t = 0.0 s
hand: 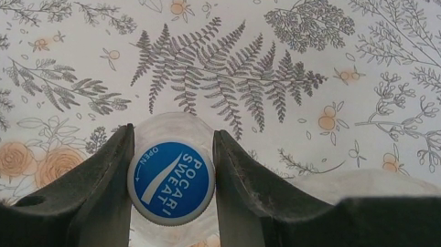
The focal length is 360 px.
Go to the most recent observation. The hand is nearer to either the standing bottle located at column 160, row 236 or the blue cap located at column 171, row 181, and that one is the blue cap.
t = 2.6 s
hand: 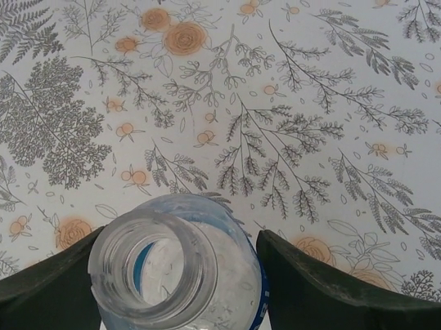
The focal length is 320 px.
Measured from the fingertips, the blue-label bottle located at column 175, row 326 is 2 inches away.
